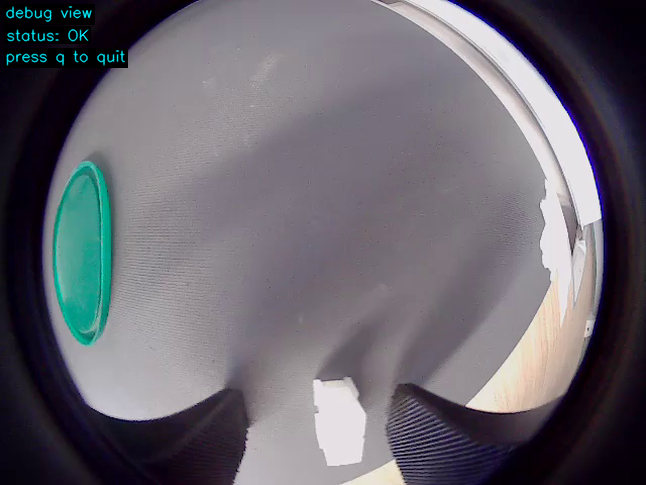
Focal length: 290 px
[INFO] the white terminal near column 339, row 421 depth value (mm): 61
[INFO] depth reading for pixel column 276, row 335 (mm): 79
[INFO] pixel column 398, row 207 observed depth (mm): 85
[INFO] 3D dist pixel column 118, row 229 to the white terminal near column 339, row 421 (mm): 94
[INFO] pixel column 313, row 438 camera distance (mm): 79
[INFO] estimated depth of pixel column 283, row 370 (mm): 79
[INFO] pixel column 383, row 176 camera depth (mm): 84
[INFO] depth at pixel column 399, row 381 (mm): 83
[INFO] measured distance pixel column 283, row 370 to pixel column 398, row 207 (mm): 60
